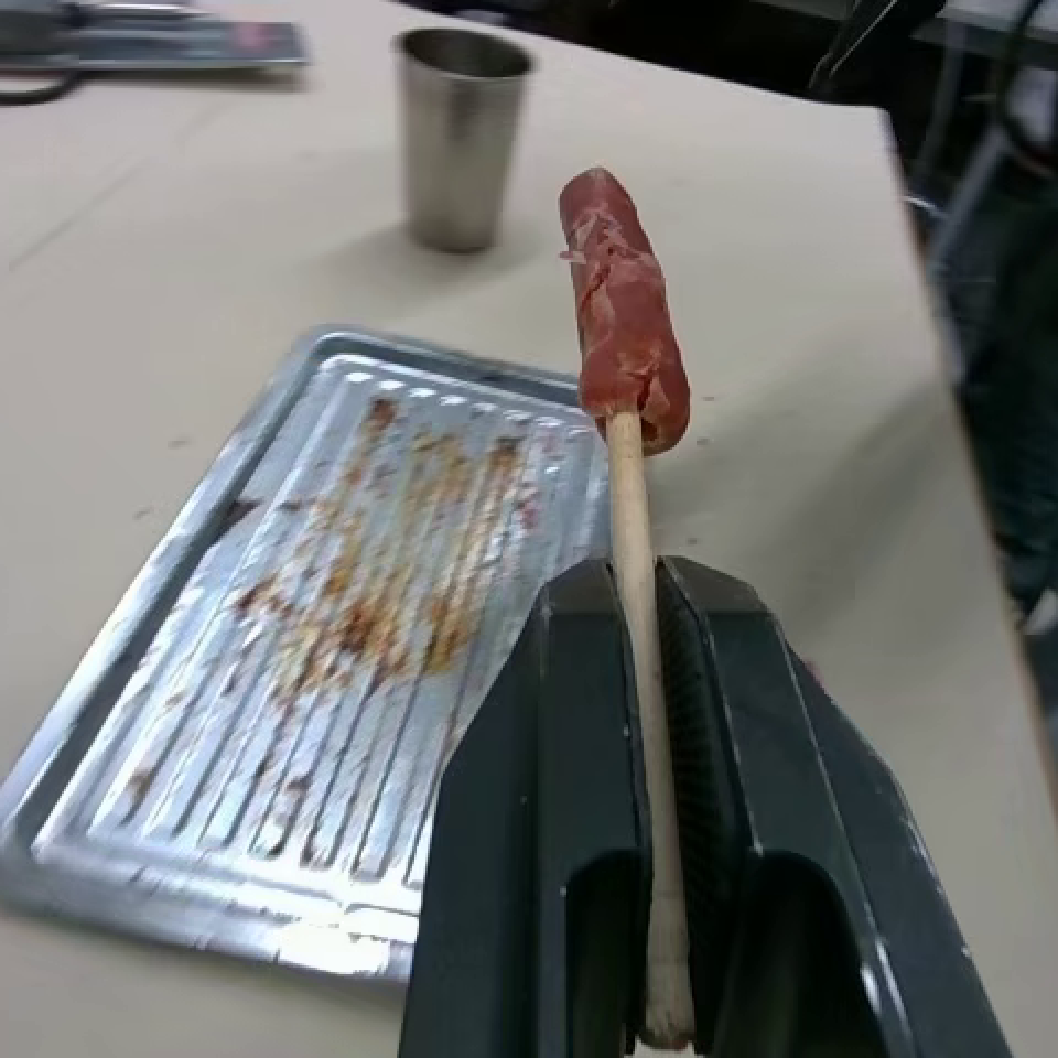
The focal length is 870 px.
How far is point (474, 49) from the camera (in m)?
0.408
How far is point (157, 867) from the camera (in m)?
0.194
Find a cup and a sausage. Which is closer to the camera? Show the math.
Cup: at (477, 137), depth ≈ 38.8 cm
Sausage: at (633, 373), depth ≈ 13.1 cm
Comparison: 13.1 < 38.8
Closer to the camera: sausage
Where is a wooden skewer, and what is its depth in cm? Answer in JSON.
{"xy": [633, 560], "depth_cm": 9.6}
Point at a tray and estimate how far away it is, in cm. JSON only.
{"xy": [223, 787], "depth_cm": 21.1}
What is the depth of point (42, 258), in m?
0.374
